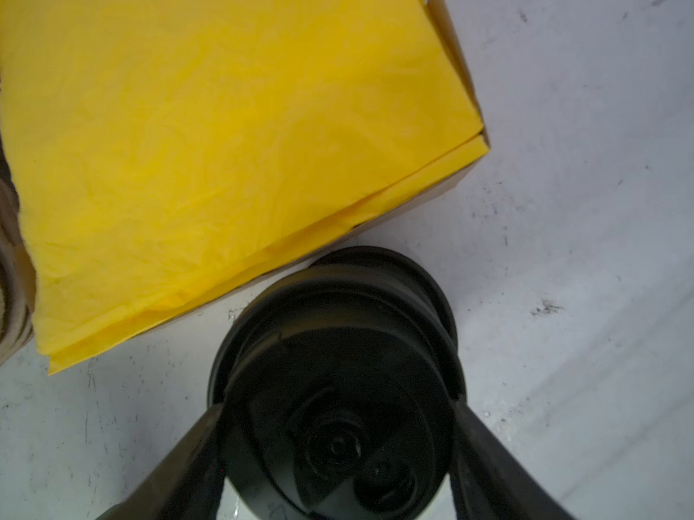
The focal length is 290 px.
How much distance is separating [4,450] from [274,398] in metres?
0.286

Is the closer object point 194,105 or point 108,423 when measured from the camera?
point 194,105

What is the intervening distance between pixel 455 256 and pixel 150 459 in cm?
22.7

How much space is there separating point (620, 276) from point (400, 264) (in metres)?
0.104

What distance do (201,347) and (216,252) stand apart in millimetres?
93

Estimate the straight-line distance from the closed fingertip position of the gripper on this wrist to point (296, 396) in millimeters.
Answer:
21

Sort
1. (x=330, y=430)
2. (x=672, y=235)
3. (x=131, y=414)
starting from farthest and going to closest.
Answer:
(x=131, y=414)
(x=672, y=235)
(x=330, y=430)

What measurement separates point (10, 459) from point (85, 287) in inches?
8.04

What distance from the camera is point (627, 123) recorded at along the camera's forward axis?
0.469ft

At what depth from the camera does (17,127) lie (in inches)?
5.37

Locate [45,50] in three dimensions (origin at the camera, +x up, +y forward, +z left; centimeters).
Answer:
(9.6, 13.3, 14.7)

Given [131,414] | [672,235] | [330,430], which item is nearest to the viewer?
[330,430]

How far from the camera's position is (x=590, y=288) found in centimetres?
14.7

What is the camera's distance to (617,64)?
0.143m

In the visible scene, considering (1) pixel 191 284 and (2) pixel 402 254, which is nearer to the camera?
(1) pixel 191 284

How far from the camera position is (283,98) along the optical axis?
11.4 cm

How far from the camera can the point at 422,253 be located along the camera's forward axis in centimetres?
15.9

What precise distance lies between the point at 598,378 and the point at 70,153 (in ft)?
0.888

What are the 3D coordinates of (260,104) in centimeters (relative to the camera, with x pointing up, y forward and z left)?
(5.9, 11.6, 3.6)

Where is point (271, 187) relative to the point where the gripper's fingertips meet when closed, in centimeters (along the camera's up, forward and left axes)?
(7.5, 2.0, 2.5)

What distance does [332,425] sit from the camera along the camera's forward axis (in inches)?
3.15

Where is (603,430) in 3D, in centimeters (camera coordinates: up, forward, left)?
(-7.7, 14.9, -12.3)

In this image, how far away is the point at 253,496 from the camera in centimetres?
8.7

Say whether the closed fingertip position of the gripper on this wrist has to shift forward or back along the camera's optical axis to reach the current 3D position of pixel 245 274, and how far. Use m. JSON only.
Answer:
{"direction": "forward", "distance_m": 0.022}

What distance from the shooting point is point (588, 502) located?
0.495ft

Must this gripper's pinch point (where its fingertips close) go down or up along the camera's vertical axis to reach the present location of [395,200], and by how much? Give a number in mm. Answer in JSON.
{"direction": "up", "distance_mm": 69}

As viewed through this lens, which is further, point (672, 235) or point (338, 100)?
point (672, 235)
